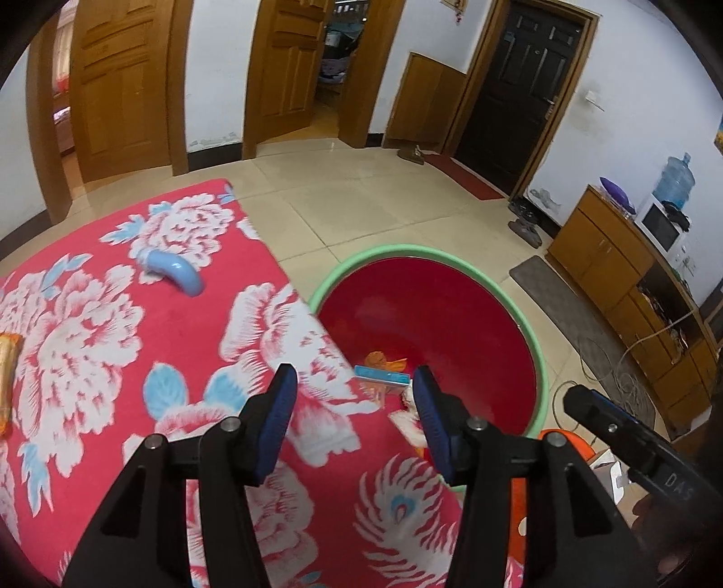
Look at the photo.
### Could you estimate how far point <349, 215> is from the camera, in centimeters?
129.1 centimeters

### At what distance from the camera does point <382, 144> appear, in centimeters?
206.8 centimeters

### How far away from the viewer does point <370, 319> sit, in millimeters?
358 millimeters

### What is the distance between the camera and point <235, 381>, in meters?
0.152 meters

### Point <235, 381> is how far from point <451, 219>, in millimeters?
1570 millimeters

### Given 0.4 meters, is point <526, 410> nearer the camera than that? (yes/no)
Yes

